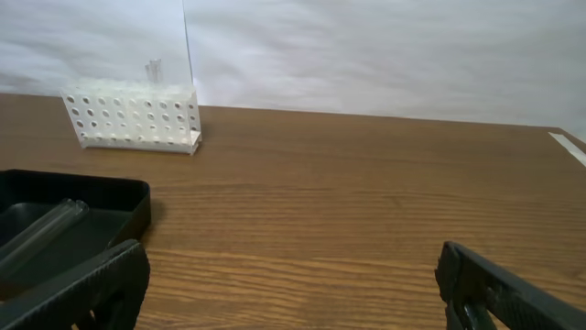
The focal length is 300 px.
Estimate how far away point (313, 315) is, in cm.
25.6
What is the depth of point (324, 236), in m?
0.333
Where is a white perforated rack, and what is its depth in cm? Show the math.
Location: (129, 115)
Opposite edges: (67, 111), (199, 119)
Span in the image = sqrt((199 - 67)^2 + (119 - 111)^2) = 132 px
True span ≈ 19.0 cm
Depth = focal length * true span / span in the image = 300 * 19.0 / 132 = 43.2 cm
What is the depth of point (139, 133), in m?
0.456
